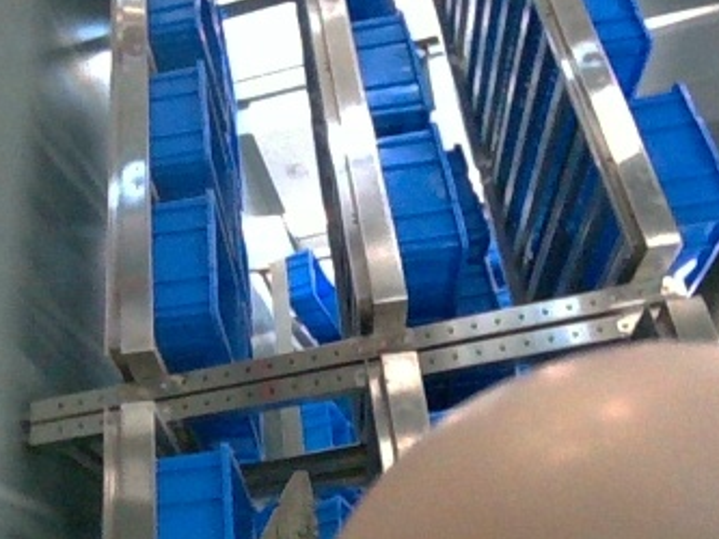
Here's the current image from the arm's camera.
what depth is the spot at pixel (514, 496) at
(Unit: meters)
Around 0.07 m.

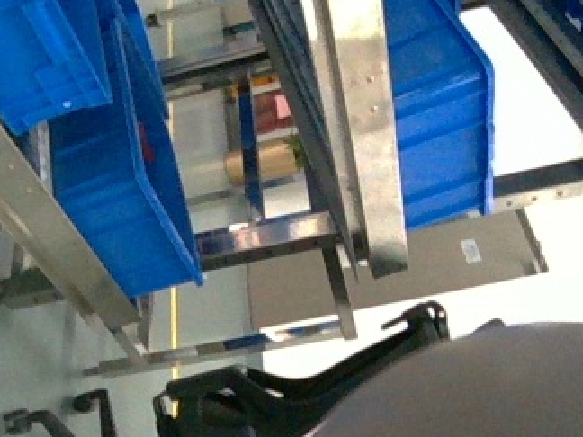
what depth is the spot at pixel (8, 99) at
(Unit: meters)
Around 1.10 m.

